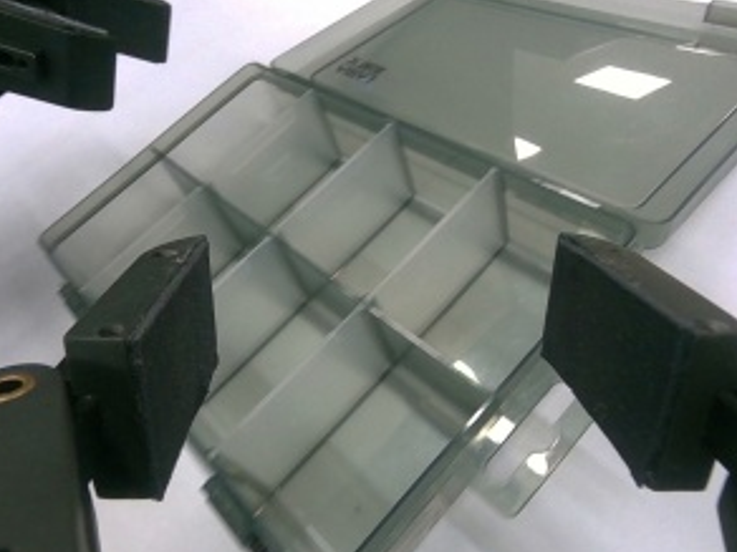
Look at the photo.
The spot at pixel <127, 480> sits 7.2 cm from the camera.
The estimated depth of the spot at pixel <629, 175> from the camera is 21.7 cm.
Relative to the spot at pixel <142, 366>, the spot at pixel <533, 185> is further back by 11.2 cm.
